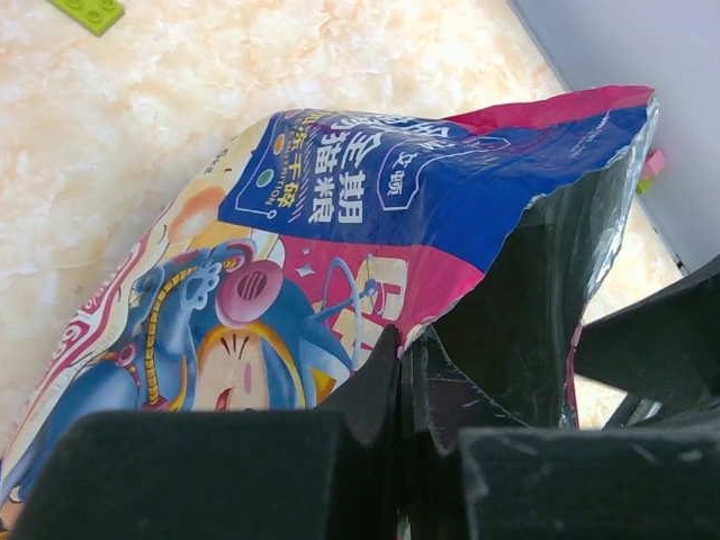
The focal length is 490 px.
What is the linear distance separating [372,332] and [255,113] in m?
0.357

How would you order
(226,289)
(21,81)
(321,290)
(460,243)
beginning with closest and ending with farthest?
(460,243) → (321,290) → (226,289) → (21,81)

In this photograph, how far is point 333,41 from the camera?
491 millimetres

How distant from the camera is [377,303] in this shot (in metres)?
0.153

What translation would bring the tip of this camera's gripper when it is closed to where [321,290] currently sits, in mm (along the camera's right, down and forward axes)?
(-29, -12, 25)

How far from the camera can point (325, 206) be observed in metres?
0.189

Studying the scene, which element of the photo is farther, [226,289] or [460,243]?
[226,289]

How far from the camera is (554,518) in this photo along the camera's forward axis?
28 millimetres

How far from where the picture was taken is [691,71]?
20.69 inches

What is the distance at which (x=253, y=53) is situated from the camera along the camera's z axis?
0.461 meters

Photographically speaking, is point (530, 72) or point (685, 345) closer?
point (685, 345)

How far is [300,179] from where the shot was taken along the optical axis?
0.208 metres

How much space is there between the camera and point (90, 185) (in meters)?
0.401

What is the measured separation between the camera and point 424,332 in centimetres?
12.8

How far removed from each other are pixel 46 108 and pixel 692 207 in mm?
734

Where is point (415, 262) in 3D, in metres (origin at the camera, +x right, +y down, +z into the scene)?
(0.017, -0.002, 0.144)

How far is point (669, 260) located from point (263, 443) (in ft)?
2.332

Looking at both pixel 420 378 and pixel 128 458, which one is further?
pixel 420 378

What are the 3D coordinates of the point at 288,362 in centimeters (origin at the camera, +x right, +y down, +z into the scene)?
(-2.4, 3.2, 17.1)

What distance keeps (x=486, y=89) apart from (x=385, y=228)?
0.452 metres

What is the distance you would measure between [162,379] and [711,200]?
0.686 meters

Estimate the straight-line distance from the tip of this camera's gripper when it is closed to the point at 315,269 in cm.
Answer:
4.8

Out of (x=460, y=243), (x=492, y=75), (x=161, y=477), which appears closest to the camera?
(x=161, y=477)

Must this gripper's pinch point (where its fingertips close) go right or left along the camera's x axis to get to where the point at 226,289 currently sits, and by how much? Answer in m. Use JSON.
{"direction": "left", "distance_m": 0.069}

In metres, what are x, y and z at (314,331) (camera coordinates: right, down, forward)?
(-0.015, 0.021, 0.169)

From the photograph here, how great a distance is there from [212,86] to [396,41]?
20.1 centimetres

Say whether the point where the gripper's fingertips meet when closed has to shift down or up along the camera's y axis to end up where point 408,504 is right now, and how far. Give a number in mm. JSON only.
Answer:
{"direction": "down", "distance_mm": 22}
